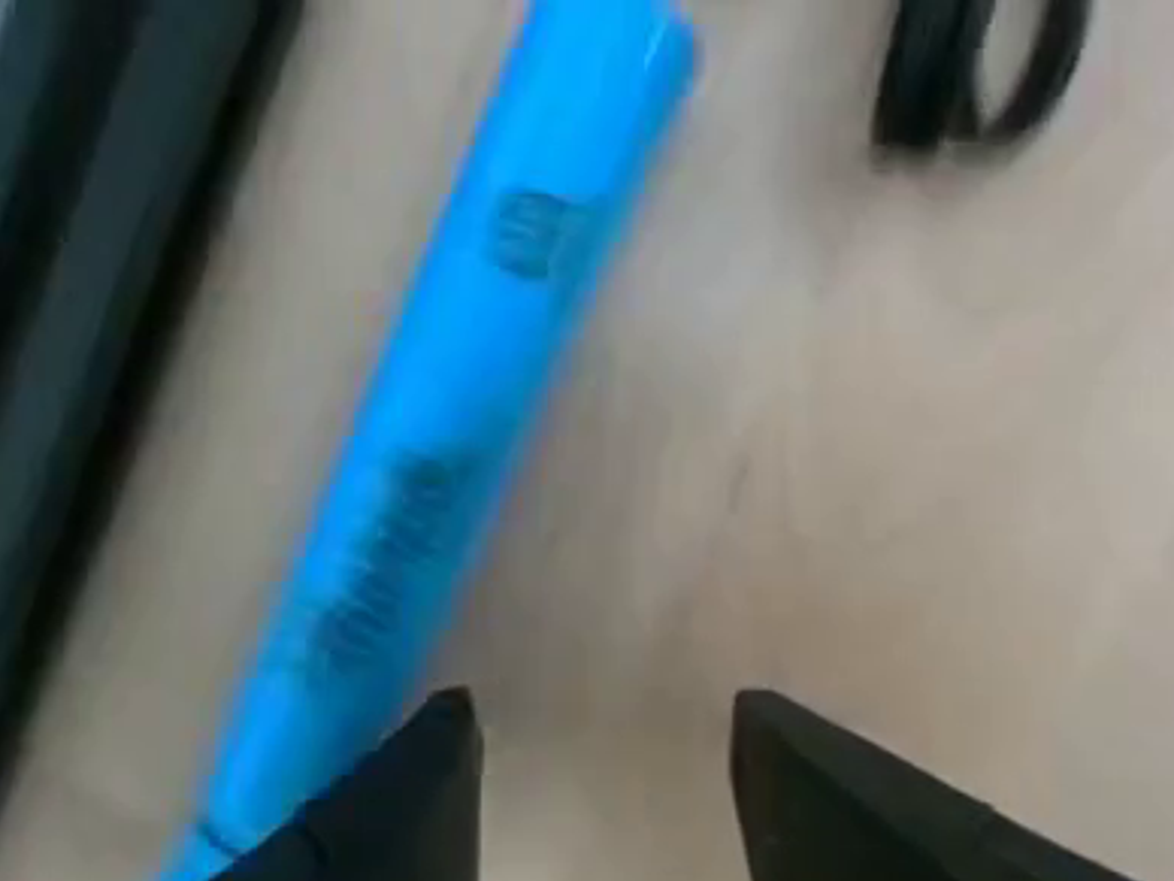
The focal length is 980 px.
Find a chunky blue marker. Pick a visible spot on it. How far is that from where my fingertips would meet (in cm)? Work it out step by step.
Where the fingertips would meet: pixel (598, 726), depth ≈ 11.0 cm
Chunky blue marker: pixel (437, 455), depth ≈ 9.6 cm
Ahead = object depth - fingertip depth = 9.6 - 11.0 = -1.4 cm
Right of the fingertips ≈ -1.7 cm
Down from the fingertips ≈ -2.9 cm
Distance = sqrt(ahead^2 + right^2 + down^2) = sqrt((-1.4)^2 + (-1.7)^2 + (-2.9)^2) = 3.6 cm
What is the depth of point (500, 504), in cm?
10.5
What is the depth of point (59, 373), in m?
0.100
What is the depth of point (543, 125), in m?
0.093
